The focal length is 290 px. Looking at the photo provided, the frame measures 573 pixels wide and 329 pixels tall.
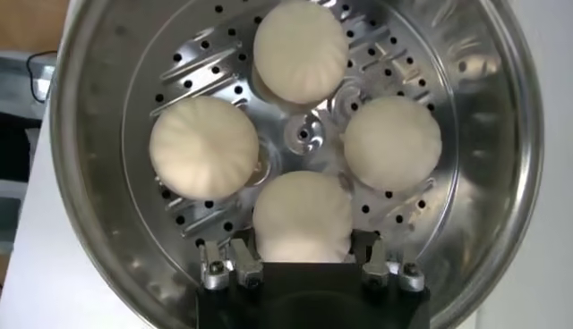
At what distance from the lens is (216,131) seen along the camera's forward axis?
0.641 ft

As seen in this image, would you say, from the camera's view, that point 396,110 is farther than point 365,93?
No

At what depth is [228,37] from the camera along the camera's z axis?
9.59 inches

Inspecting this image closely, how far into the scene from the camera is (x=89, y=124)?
7.10 inches

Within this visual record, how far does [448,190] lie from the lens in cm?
25.1

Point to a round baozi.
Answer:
(303, 217)

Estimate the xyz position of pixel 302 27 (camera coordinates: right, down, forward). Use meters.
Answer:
(0.009, -0.101, 0.213)

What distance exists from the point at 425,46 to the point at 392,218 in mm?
155

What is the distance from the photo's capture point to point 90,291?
0.344 meters

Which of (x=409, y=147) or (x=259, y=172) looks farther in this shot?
(x=259, y=172)

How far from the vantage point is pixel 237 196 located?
0.235 m

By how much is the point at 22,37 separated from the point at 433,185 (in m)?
1.367

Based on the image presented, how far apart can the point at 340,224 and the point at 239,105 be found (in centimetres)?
12.5

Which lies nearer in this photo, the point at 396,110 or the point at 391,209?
the point at 396,110

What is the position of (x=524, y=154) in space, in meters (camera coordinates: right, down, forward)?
(0.151, -0.007, 0.188)

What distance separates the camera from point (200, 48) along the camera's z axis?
24.0 centimetres

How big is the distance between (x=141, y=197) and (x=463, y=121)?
26.7 cm

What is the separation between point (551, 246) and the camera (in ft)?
1.301
